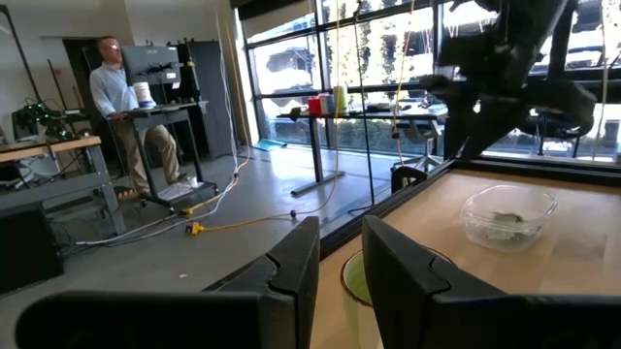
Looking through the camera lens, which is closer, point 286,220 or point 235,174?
point 286,220

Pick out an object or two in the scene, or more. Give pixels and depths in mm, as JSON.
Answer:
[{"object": "person", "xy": [121, 108], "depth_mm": 2771}]

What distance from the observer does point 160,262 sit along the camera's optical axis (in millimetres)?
2195

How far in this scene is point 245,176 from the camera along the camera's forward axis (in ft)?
12.728

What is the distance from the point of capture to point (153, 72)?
2799 mm

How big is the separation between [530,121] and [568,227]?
224 mm

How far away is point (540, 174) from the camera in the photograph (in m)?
0.650

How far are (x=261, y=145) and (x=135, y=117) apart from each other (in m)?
2.653

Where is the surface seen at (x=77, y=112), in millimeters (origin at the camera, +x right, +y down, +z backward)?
(-2042, -559, -2682)

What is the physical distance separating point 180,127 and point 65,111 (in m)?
1.110

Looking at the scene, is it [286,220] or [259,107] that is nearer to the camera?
[286,220]

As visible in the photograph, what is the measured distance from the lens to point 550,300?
0.114 feet

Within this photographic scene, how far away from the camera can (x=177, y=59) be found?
2993mm

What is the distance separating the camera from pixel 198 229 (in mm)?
2588

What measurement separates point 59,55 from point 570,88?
6344 millimetres

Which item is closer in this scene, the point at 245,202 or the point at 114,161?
the point at 245,202

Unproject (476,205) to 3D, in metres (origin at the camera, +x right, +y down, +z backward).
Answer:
(0.249, 0.042, -0.475)

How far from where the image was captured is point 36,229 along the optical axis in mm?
2059
